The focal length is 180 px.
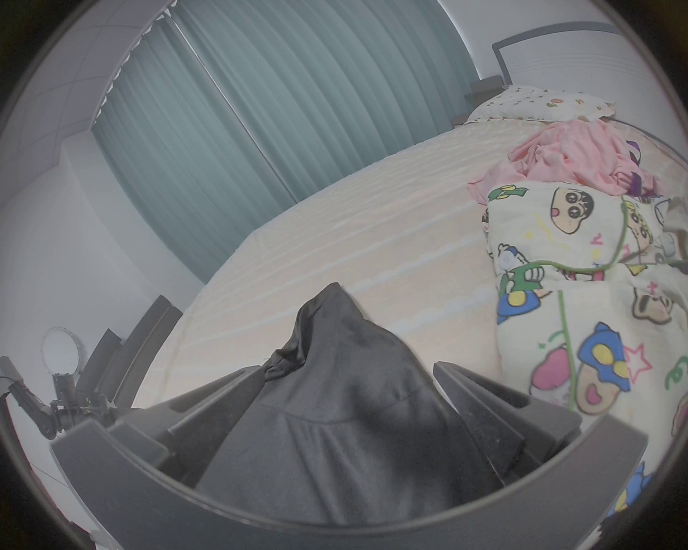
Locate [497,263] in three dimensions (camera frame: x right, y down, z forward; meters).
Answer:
(0.131, -0.010, 0.130)

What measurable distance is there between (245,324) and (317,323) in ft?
0.631

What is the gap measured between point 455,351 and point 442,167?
0.462 metres

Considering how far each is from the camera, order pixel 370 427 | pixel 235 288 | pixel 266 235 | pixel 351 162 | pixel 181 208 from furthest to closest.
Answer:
1. pixel 181 208
2. pixel 351 162
3. pixel 266 235
4. pixel 235 288
5. pixel 370 427

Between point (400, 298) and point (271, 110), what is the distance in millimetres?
1497

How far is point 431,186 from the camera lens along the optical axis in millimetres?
343

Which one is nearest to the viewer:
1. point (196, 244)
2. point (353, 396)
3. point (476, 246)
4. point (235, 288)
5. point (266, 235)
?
point (353, 396)

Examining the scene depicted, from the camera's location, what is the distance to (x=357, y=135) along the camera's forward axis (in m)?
1.094

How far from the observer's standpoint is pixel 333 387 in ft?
0.467

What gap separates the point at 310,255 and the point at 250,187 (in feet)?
4.510

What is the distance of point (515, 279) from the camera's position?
100mm

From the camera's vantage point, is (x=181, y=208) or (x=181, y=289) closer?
(x=181, y=208)

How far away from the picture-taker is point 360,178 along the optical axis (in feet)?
2.473

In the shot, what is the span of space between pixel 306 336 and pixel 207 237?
6.838 ft

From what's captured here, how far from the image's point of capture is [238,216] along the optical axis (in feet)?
5.017

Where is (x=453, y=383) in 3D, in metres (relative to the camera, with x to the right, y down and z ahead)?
(0.048, 0.048, 0.068)

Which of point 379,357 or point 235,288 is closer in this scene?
point 379,357

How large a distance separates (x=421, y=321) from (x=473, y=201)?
8.66 inches

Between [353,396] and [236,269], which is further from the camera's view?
[236,269]

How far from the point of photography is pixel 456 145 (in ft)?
1.625

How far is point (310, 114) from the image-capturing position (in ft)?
3.274

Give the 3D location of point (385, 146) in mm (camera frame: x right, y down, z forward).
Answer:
(295, -904, 1137)

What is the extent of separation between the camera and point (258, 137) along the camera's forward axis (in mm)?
1078
